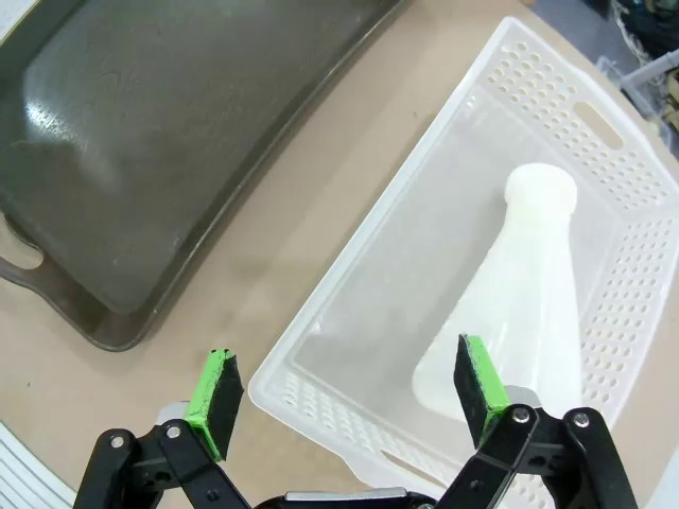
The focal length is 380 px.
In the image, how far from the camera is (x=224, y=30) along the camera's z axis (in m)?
0.25

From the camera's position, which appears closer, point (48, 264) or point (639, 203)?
point (48, 264)

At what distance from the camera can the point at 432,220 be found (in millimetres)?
265

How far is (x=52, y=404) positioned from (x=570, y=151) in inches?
18.25

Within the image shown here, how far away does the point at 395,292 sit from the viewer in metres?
0.26

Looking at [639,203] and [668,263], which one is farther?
[639,203]

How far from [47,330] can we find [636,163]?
472 millimetres

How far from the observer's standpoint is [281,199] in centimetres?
25.2

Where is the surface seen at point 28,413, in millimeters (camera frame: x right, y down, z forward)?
(-246, 117, 213)

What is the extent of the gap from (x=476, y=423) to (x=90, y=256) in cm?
25.2

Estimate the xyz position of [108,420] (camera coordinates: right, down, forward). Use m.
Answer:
(-0.166, 0.112, 0.224)

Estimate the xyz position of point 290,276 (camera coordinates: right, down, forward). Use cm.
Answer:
(-3.3, 0.8, 24.9)

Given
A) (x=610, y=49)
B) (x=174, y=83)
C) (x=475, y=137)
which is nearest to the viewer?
(x=174, y=83)

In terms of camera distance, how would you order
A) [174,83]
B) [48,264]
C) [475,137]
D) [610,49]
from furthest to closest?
1. [610,49]
2. [475,137]
3. [174,83]
4. [48,264]

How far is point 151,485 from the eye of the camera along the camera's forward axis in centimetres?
8.5

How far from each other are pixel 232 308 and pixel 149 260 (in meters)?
0.07

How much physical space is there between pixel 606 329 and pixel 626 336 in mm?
25

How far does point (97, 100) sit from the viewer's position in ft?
0.76

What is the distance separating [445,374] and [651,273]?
0.643 feet

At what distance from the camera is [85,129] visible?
23.1 cm

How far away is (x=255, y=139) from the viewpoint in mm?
248

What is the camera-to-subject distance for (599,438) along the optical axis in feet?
0.24
